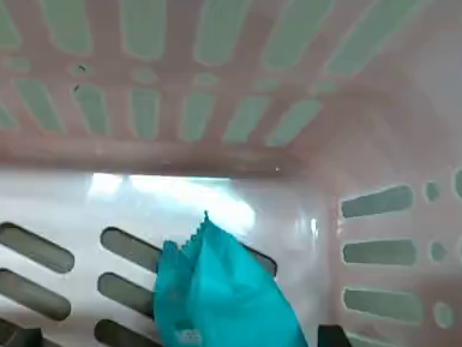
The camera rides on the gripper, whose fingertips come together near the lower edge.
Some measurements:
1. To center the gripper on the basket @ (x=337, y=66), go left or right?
Right, no doubt.
